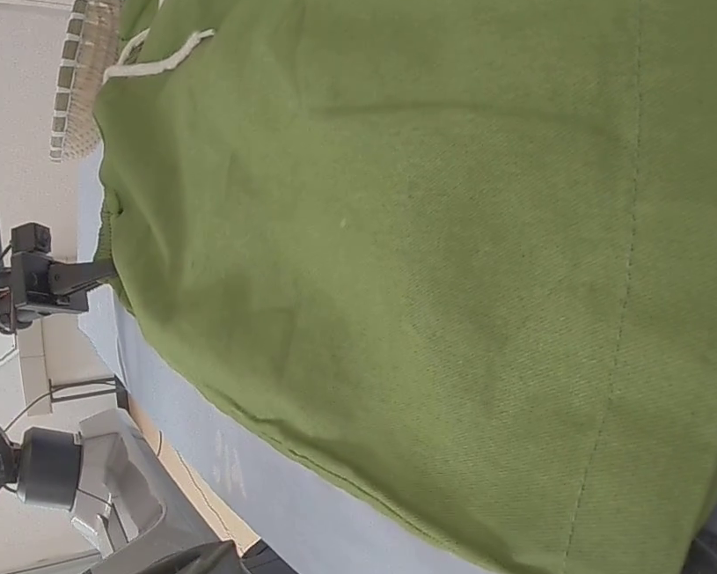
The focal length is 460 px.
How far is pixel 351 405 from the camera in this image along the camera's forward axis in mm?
139

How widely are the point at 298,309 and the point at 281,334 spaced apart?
0.48 inches

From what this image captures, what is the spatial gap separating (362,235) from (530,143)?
54mm

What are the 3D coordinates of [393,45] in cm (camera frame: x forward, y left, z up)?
(11.3, -0.8, 6.3)

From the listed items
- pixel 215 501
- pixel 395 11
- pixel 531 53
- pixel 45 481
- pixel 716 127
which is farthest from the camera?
pixel 45 481

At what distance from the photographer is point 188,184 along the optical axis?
0.818 feet

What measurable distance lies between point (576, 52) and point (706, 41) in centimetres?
2.6

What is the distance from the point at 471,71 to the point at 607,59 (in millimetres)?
32

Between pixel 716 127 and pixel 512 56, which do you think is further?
pixel 512 56

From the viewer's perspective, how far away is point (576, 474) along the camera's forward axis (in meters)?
0.08

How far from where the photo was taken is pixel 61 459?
1.397 feet

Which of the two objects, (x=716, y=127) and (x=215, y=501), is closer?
(x=716, y=127)

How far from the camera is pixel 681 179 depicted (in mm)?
65

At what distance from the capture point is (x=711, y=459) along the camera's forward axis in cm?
6.0

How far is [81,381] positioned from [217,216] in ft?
11.86

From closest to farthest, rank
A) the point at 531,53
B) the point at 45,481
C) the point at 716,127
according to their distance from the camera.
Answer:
1. the point at 716,127
2. the point at 531,53
3. the point at 45,481

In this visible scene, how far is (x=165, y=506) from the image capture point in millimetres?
309

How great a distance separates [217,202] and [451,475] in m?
0.17

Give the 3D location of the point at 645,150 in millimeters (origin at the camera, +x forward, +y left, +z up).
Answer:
(71, -51, 26)

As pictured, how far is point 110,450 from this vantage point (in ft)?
1.43

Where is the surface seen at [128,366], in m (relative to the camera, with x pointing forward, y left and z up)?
(0.480, 0.254, -0.083)

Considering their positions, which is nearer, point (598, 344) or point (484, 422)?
point (598, 344)

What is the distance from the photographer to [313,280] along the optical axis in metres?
0.15
